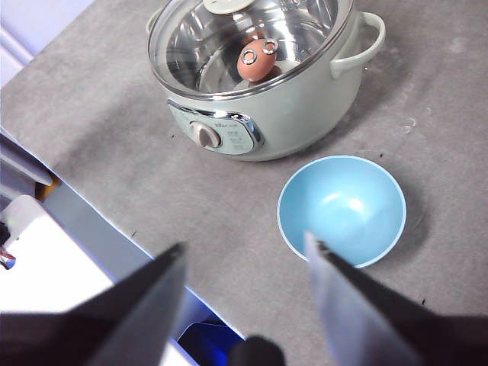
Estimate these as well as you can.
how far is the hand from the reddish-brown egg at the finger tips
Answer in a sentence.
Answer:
The reddish-brown egg sits 13.4 in from the gripper's fingertips.
